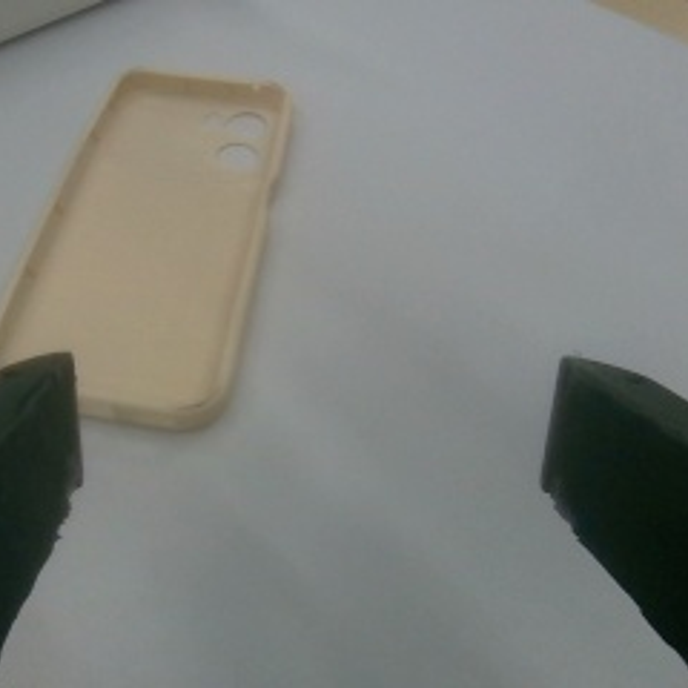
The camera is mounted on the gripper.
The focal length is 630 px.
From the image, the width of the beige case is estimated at 8.5 cm.
